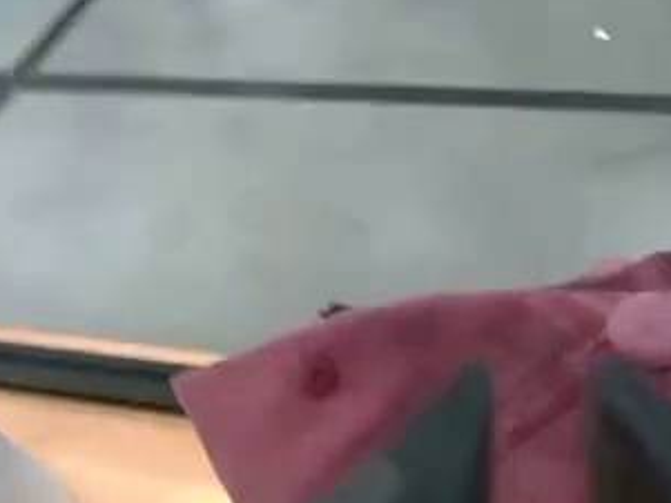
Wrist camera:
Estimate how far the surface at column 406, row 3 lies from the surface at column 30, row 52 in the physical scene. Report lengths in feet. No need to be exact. 4 feet.
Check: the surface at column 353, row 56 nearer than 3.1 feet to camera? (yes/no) No.
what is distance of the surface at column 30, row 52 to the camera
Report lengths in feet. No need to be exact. 9 feet.
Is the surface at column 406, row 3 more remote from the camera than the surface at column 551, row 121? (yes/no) Yes.
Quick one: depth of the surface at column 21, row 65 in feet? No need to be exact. 8 feet.
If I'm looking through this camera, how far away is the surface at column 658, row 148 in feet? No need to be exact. 5 feet.
